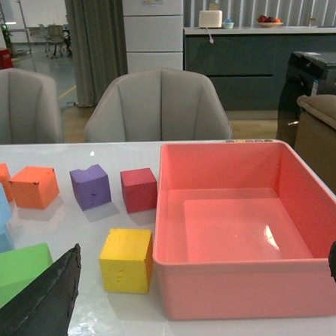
left shift needed to align gripper with the red bin located at column 251, row 283? Write 1 for yes and 0 for no.
0
Would moving the gripper 6.6cm in its pointing direction leave it still before the red bin located at column 251, row 283? Write 1 for yes and 0 for no.
1
Should the arm shift up or down, in the image from its camera, to be aimed at the red bin located at column 251, row 283? Use a full sentence.
Shift down, then it points at the red bin located at column 251, row 283.
